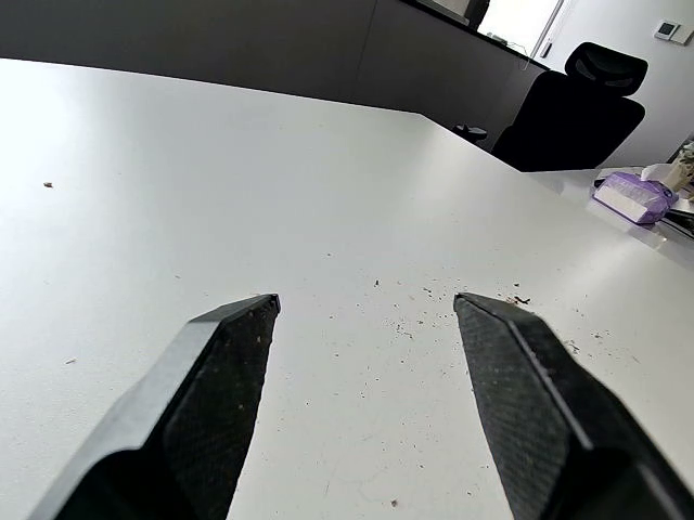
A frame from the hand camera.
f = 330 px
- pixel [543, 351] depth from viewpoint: 2.5 inches
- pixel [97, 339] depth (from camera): 5.6 inches
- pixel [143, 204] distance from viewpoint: 8.6 inches
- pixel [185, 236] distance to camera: 8.1 inches
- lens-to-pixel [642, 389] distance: 9.1 inches
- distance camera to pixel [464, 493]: 5.5 inches
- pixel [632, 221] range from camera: 23.5 inches
